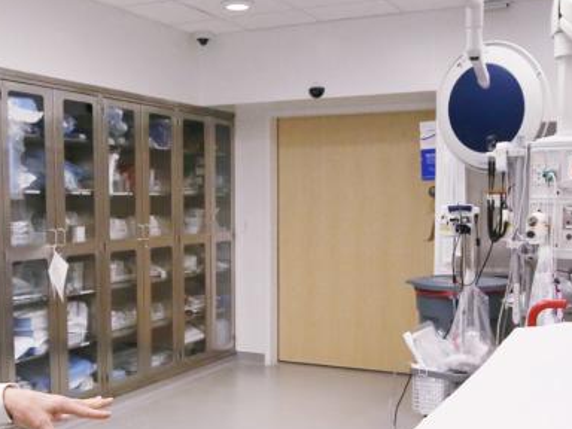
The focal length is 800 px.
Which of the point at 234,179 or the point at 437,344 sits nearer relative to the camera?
the point at 437,344

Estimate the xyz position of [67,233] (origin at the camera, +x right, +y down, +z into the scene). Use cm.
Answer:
(-142, 13, 515)

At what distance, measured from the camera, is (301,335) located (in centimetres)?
689

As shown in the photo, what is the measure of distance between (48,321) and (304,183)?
268 centimetres

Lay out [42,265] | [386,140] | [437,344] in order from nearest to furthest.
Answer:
[437,344] < [42,265] < [386,140]

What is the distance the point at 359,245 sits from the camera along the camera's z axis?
6.65 metres

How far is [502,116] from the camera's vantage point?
11.9 ft

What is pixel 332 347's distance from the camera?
676 centimetres

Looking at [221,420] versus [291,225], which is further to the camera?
[291,225]

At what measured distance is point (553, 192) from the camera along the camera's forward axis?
138 inches

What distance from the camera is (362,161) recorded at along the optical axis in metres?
6.63

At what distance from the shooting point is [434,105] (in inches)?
251

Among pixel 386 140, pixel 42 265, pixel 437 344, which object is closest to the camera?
pixel 437 344

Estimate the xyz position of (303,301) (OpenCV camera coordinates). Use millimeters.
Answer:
(146, 769, 6880)

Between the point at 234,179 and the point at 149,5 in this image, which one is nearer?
the point at 149,5

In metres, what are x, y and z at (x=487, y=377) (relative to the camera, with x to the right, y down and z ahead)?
(0.52, 0.43, 2.04)

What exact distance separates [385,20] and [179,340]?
113 inches

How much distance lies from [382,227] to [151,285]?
1.94 m

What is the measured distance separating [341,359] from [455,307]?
2.44m

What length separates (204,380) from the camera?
20.6 ft

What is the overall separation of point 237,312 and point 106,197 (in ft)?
6.55

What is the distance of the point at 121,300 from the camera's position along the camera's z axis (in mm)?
5899

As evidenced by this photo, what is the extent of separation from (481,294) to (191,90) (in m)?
3.33
